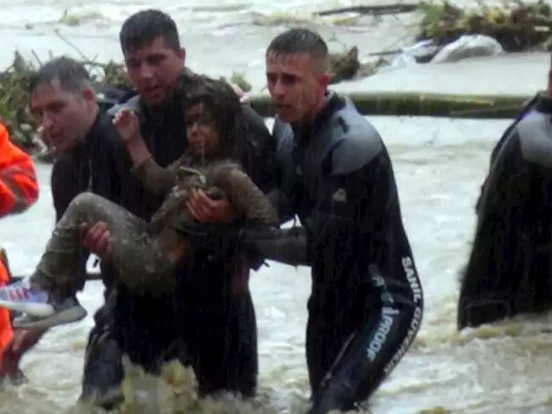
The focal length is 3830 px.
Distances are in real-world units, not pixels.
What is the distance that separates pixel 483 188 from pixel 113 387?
2.96 meters

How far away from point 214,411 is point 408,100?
454 inches

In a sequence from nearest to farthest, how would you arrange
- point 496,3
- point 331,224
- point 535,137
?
1. point 331,224
2. point 535,137
3. point 496,3

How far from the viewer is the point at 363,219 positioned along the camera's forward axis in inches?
515

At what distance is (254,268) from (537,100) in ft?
8.94

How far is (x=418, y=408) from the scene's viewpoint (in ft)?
49.3

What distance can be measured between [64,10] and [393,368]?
27.0 meters

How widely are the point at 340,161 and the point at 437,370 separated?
3909 mm

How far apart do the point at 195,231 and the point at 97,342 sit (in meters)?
1.24

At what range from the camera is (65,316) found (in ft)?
44.1

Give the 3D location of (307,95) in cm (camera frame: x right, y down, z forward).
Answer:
(11, -38, 1316)

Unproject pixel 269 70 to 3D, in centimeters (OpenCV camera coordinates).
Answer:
(-2, -47, 1323)

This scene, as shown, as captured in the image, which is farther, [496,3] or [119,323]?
[496,3]

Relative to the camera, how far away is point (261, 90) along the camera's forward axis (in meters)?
27.8

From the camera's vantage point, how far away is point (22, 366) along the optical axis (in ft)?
57.4

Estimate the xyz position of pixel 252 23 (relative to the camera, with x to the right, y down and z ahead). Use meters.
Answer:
(-0.23, -1.81, 37.90)

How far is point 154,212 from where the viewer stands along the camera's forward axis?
44.5ft

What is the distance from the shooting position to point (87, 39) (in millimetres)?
37885

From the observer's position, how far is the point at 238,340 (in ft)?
45.9

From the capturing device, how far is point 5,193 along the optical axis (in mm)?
14178

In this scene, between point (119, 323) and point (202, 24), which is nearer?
point (119, 323)

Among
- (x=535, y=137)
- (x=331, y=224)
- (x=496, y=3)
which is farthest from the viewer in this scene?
(x=496, y=3)

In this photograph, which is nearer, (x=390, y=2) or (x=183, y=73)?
(x=183, y=73)
